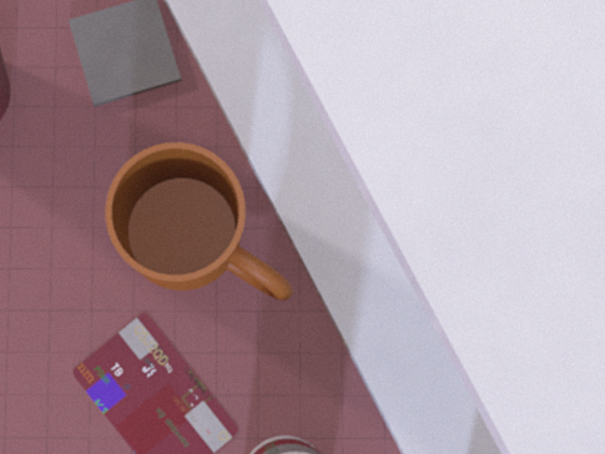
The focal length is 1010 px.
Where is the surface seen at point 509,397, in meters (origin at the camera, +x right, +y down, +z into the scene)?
(0.062, 0.052, 0.313)

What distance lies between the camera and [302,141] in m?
0.578

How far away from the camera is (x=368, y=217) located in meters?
0.577

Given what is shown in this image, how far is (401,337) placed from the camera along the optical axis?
57.1 cm

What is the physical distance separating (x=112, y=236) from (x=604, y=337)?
245 mm

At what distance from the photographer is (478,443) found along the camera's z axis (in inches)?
22.37

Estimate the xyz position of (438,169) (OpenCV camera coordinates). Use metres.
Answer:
(0.042, -0.018, 0.319)

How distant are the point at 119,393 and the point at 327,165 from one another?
6.88 inches

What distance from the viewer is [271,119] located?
0.578m

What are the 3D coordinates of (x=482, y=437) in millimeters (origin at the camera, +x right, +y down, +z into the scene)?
(98, 116, 569)

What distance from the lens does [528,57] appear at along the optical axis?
32.6 cm

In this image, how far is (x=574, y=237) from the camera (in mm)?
320

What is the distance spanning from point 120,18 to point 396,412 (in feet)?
0.901

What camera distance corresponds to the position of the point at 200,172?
21.52 inches

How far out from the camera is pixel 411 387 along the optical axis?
56.8 cm
